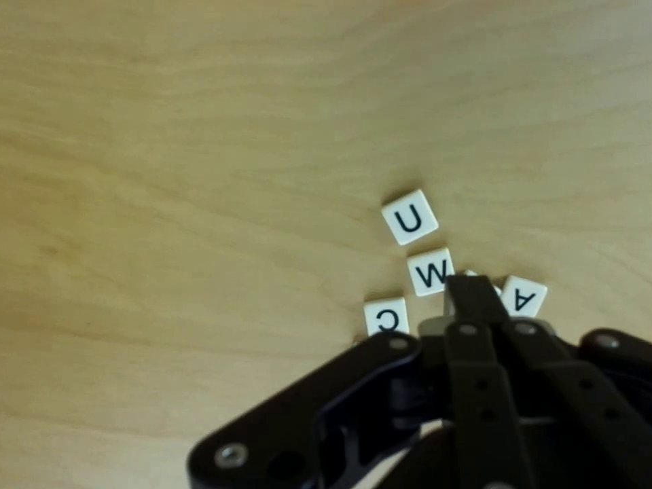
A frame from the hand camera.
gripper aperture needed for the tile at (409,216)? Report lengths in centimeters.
1.8 centimeters.

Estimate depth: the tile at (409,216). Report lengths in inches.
8.1 inches.

